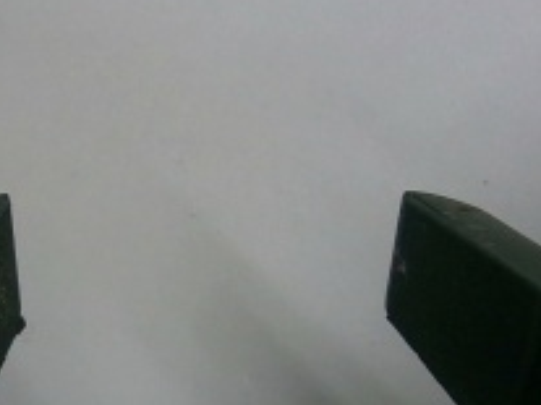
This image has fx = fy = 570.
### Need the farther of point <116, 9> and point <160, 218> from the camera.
Point <116, 9>

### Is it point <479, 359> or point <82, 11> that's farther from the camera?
Point <82, 11>

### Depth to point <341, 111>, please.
~19.9 centimetres

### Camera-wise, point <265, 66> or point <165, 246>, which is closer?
Point <165, 246>

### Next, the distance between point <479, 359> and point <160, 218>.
~11.3 centimetres

